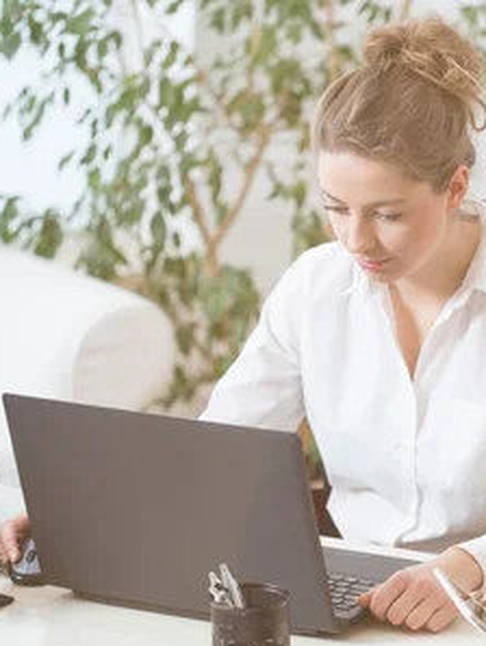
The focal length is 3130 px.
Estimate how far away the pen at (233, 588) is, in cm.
334.9
